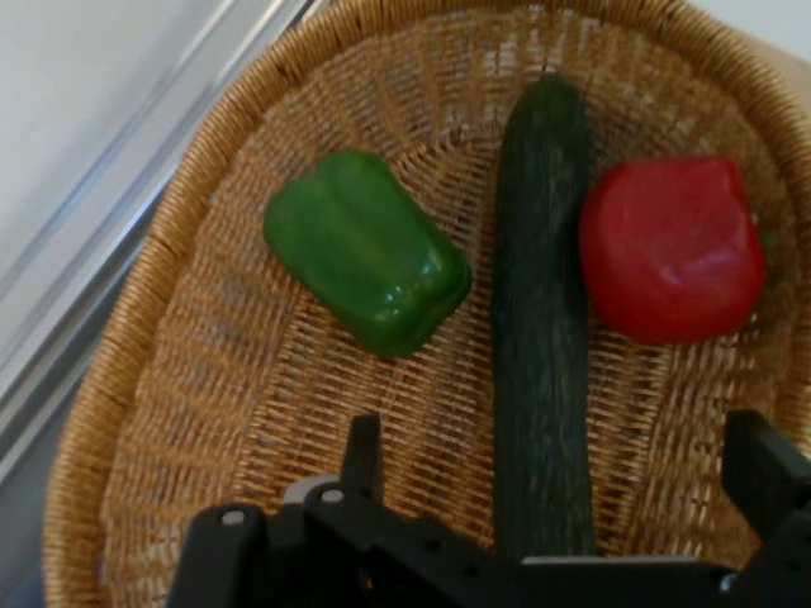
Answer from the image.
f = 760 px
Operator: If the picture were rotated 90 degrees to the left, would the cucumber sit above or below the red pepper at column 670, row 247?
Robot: below
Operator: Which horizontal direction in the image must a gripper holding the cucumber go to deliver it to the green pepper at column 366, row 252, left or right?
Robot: left
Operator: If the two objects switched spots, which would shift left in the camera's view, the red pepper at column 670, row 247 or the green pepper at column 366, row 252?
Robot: the red pepper
